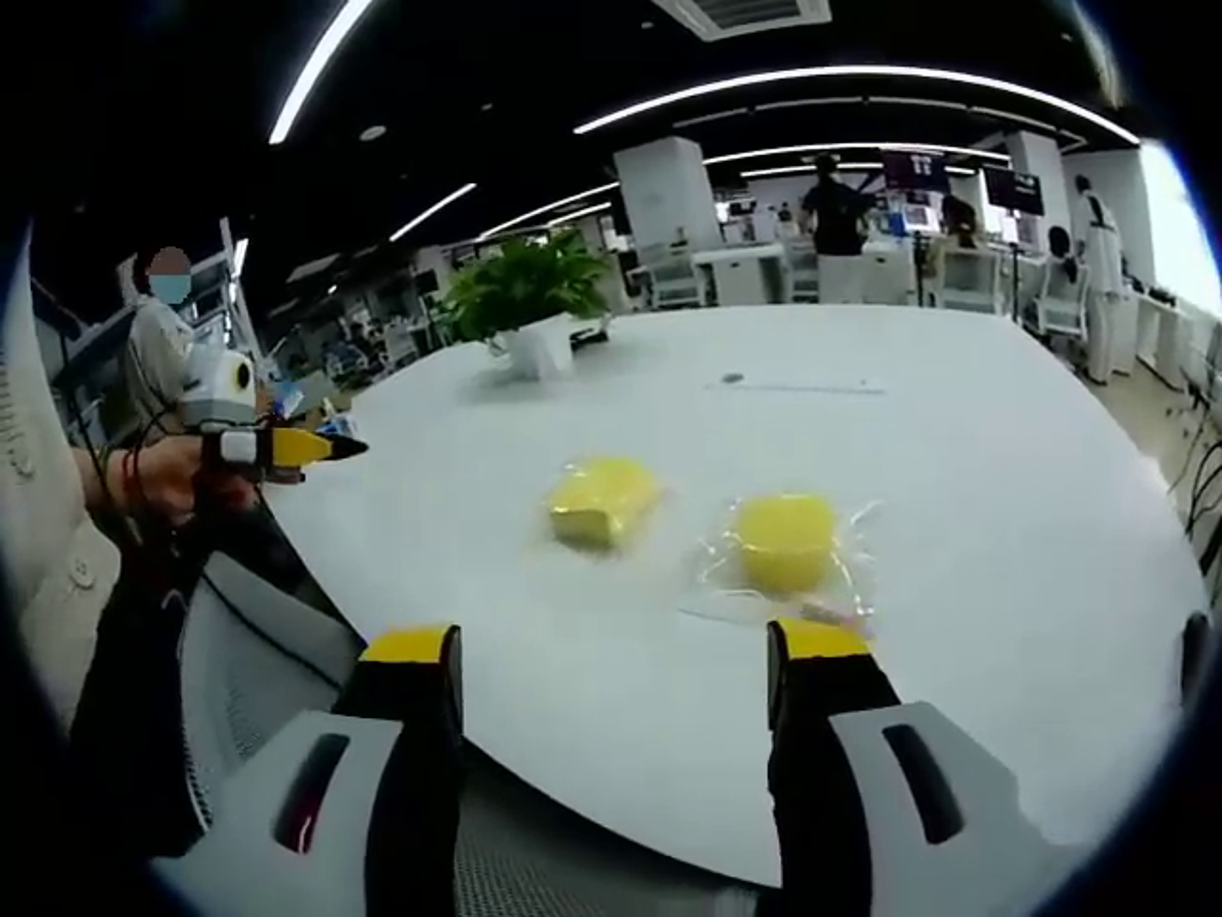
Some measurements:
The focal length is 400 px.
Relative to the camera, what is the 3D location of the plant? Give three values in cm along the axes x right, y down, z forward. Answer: (-16.9, -35.3, 77.5)
